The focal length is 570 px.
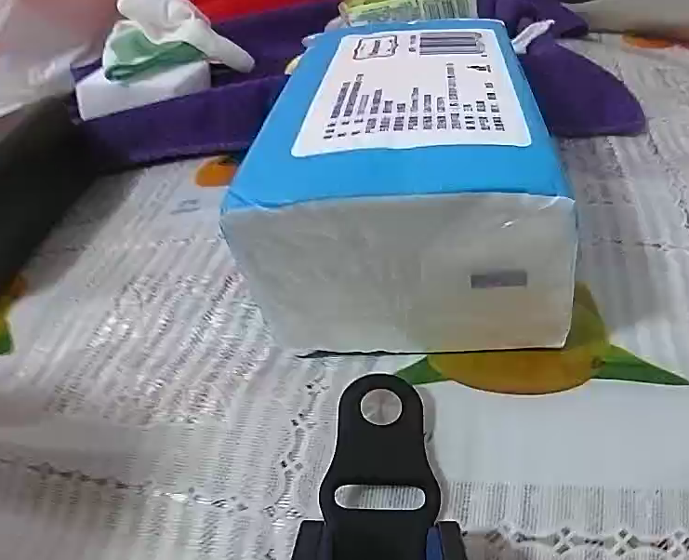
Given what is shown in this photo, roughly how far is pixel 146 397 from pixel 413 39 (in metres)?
0.168

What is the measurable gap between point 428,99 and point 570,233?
64mm

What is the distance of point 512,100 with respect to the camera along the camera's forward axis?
163 millimetres

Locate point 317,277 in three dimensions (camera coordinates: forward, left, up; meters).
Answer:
(0.153, 0.007, 0.001)

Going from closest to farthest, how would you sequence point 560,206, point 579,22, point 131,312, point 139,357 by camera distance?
point 560,206 < point 139,357 < point 131,312 < point 579,22

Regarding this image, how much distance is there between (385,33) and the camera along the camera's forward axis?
9.04 inches

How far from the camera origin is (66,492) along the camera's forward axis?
0.150m

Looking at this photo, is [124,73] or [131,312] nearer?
[131,312]

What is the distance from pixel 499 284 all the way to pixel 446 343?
1.04 inches

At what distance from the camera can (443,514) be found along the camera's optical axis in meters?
0.124

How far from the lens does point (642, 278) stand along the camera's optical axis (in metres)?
0.177

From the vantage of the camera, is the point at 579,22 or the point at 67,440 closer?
the point at 67,440

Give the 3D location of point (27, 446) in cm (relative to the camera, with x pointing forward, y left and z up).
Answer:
(16.7, 10.9, -5.1)

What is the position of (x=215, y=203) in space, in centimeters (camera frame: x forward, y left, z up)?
(26.5, 6.1, 3.7)

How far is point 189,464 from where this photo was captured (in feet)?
0.490

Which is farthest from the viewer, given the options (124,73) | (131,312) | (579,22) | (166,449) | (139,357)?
(579,22)

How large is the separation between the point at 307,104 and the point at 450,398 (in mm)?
103

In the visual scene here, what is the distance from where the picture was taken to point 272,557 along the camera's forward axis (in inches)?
4.87

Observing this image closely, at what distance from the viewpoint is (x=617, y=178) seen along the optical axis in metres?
0.227

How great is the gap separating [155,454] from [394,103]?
125 millimetres

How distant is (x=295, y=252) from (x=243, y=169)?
0.030 m

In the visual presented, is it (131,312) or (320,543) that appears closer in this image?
(320,543)

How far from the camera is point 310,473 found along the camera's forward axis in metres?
0.140
